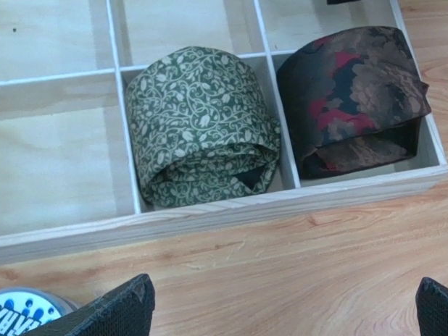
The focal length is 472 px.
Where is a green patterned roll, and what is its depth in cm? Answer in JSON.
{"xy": [200, 123], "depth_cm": 28.5}
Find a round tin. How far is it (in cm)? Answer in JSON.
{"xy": [1, 315], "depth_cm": 26.2}
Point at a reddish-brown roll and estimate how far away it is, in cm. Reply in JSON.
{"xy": [352, 96], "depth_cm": 30.2}
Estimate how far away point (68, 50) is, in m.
0.382
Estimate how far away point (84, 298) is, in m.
0.338
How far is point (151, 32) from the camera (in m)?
0.395
